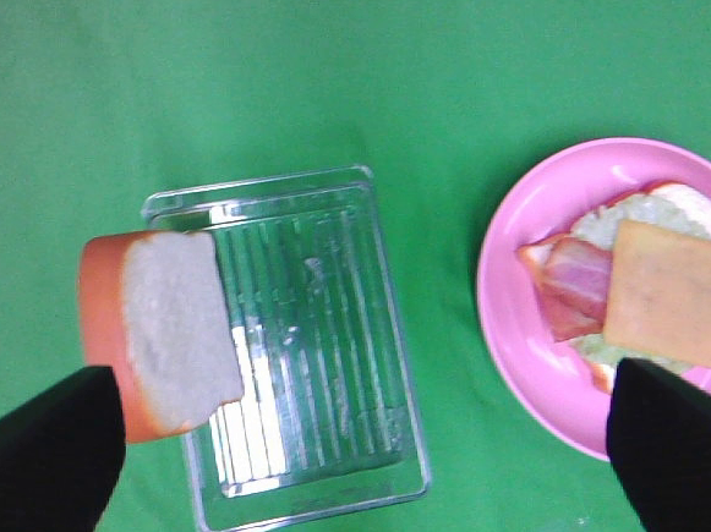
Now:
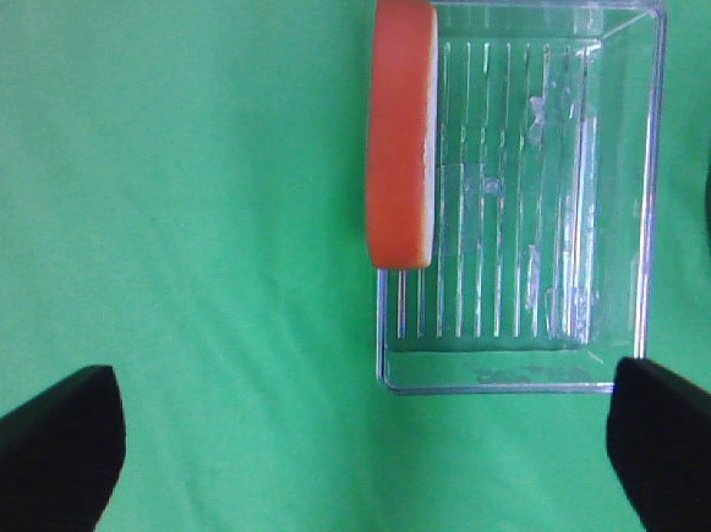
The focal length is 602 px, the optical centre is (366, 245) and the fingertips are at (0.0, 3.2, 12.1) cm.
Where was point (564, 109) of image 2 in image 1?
[338, 262]
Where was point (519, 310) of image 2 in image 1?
[337, 438]
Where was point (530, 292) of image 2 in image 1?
[343, 420]
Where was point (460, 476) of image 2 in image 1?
out of view
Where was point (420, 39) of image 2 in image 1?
[114, 270]
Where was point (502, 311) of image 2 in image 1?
[322, 442]
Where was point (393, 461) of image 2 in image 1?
out of view
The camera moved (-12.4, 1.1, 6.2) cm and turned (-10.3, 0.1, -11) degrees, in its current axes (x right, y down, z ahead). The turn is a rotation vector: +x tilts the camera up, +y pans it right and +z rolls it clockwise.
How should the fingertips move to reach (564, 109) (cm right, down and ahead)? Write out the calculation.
Same point in image 1: (338, 262)
Lens distortion: small
Without the rotation = (338, 262) rotated by (10.3, -0.1, 11) degrees = (344, 148)
Disparity in x = 344 - 564 = -220 px
Pixels from centre = 344 - 366 = -22 px
Depth = (focal length * move right - pixels from centre * move ahead) / disparity = (602 * (-12.4) - (-22) * 6.2) / (-220) = (-7464.8 - (-136.4)) / (-220) = -7328.4 / (-220) = 33.3 cm
Right of the camera = (x - centre x) * depth / focal length = (564 - 366) * 33.3 / 602 = 11.0 cm
Down from the camera = (y - centre y) * depth / focal length = (109 - 245) * 33.3 / 602 = -7.5 cm
From the fingertips = (right, down, depth) - fingertips = (11.0, -7.5, 33.3) - (0.0, 3.2, 12.1) = (11.0, -10.7, 21.2) cm
Is that point where the fingertips would close? no
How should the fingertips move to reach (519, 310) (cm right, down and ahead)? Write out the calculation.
Same point in image 1: (337, 438)
Lens distortion: small
Without the rotation = (337, 438) rotated by (10.3, -0.1, 11) degrees = (312, 316)
Disparity in x = 312 - 519 = -207 px
Pixels from centre = 312 - 366 = -54 px
Depth = (focal length * move right - pixels from centre * move ahead) / disparity = (602 * (-12.4) - (-54) * 6.2) / (-207) = (-7464.8 - (-334.8)) / (-207) = -7130 / (-207) = 34.4 cm
Right of the camera = (x - centre x) * depth / focal length = (519 - 366) * 34.4 / 602 = 8.7 cm
Down from the camera = (y - centre y) * depth / focal length = (310 - 245) * 34.4 / 602 = 3.7 cm
From the fingertips = (right, down, depth) - fingertips = (8.7, 3.7, 34.4) - (0.0, 3.2, 12.1) = (8.7, 0.5, 22.3) cm
Is that point where the fingertips would close? no
